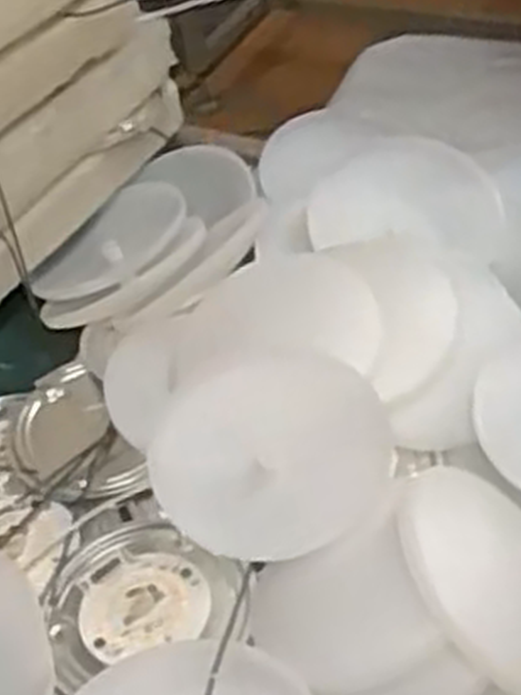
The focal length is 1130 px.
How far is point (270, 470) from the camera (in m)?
0.513
